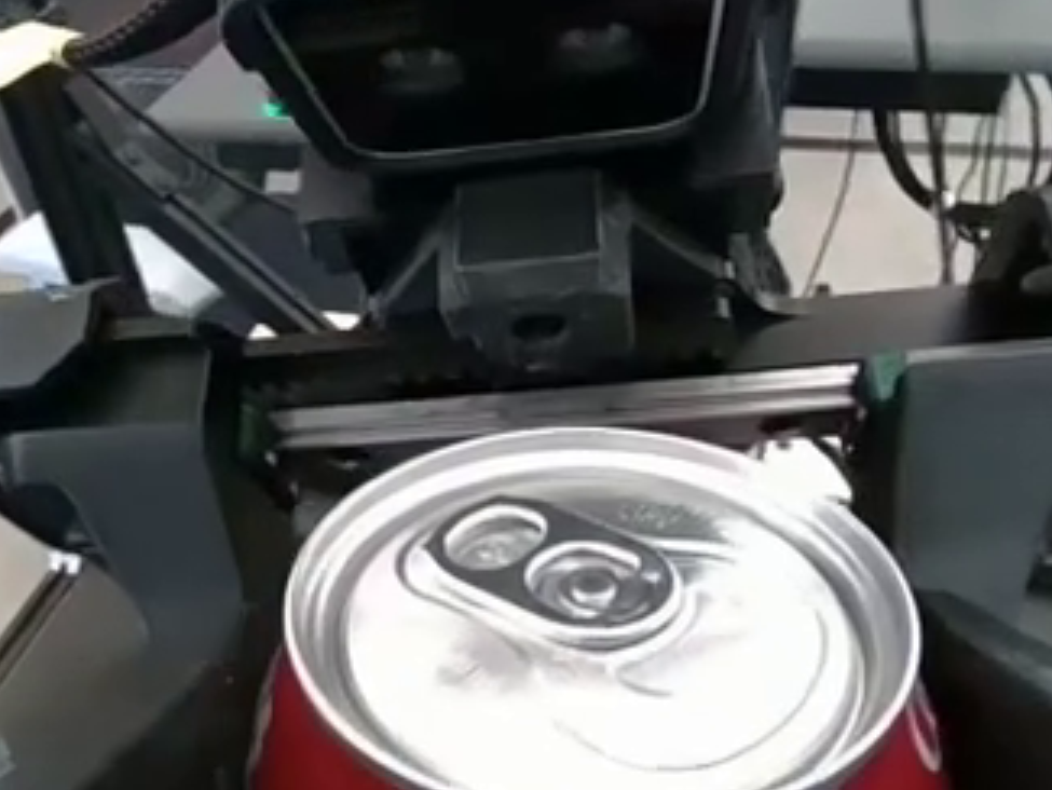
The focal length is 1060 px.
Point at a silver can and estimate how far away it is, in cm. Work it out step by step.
Pixel: (603, 623)
Opposite edges: (289, 636), (917, 636)
Size in the image = 917 - 289 = 628 px
Physical size ≈ 5.2 cm
Depth = focal length × physical size / size in the image = 1060 × 5.2 / 628 = 8.8 cm
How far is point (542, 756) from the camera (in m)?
0.08
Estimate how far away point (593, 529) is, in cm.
9.7
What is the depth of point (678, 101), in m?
0.11
